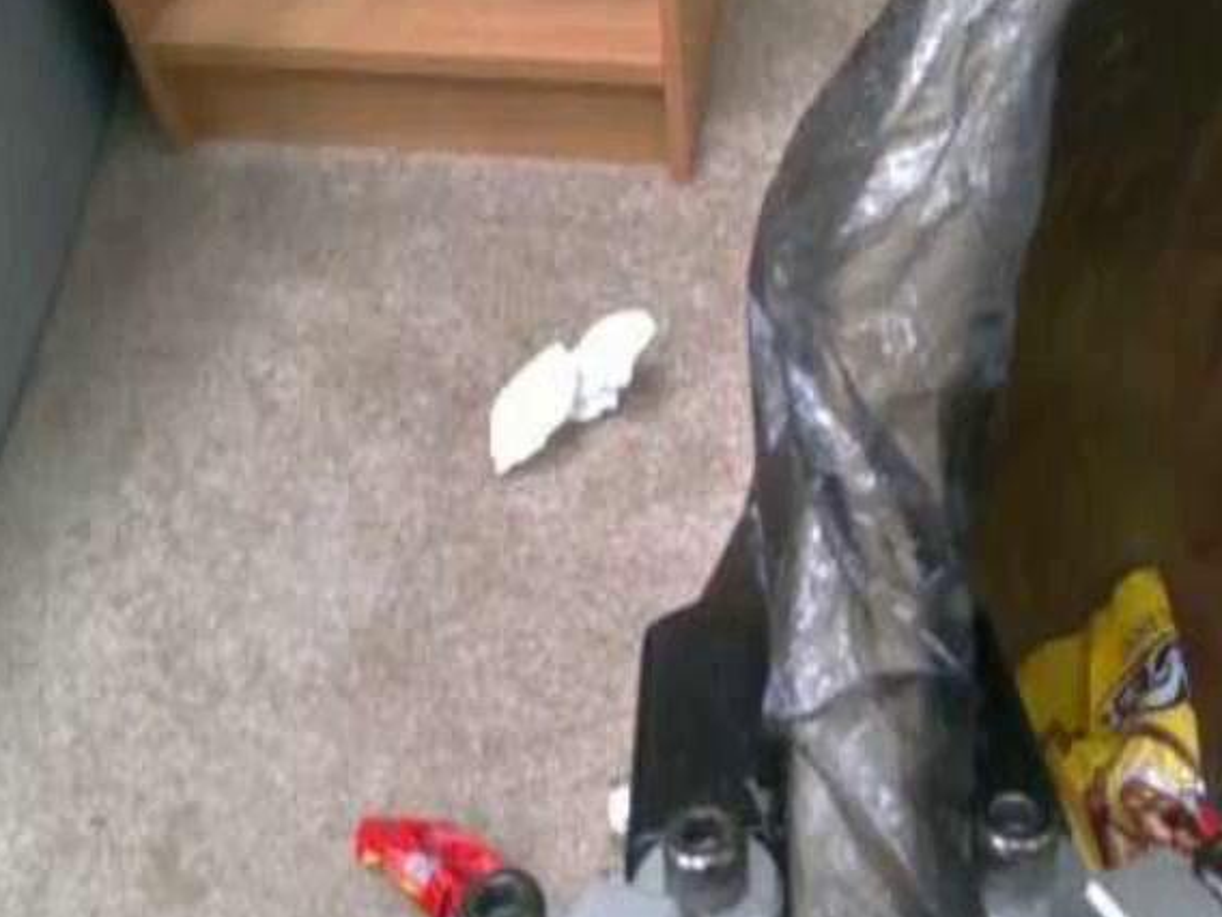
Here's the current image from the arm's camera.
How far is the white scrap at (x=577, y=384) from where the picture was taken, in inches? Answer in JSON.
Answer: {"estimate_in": 25.7}
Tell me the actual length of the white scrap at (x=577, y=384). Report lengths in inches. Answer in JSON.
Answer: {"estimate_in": 4.3}
